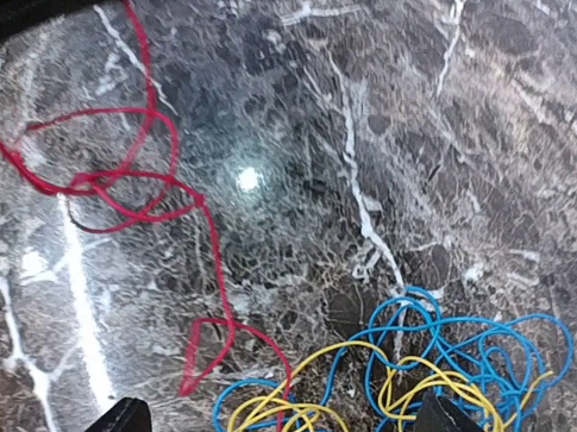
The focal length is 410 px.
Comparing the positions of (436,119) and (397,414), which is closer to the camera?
(397,414)

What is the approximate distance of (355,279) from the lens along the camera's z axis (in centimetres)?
22.4

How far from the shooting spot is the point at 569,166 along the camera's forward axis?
0.253m

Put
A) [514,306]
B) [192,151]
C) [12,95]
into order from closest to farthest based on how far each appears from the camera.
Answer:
[514,306]
[192,151]
[12,95]

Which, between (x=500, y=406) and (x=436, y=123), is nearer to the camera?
(x=500, y=406)

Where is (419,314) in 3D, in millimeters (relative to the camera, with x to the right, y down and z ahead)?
(73, 55, 216)

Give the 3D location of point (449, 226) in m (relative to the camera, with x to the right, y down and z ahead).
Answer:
(0.098, 0.007, 0.235)

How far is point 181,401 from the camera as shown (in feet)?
0.649

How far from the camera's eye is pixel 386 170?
0.821 ft

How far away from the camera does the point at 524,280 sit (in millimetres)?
222

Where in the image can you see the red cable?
(156,185)

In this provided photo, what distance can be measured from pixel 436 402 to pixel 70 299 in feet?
0.694

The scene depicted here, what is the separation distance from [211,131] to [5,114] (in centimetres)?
18.5

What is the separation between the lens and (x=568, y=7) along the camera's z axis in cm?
32.9

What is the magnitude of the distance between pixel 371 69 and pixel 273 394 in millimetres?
227

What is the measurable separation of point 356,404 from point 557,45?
0.353m

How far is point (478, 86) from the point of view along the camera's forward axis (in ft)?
0.914

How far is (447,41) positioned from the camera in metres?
0.297
